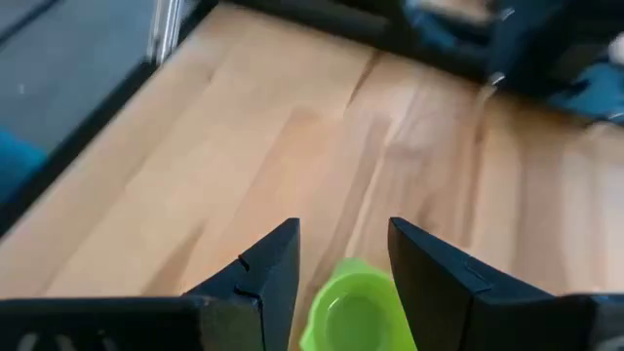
Compute the depth of the green cup @ (353, 311) in camera coordinates. In millimetres, please. Just the number.
Answer: 211
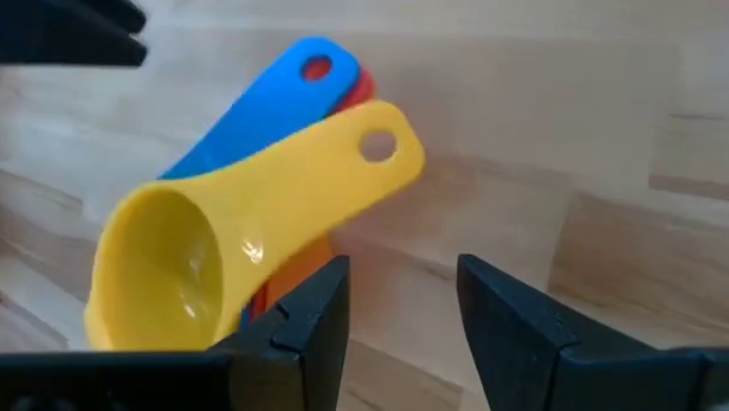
Compute the depth of the surface at (304, 372) in camera coordinates. In millimetres, please. Just the number.
Answer: 60
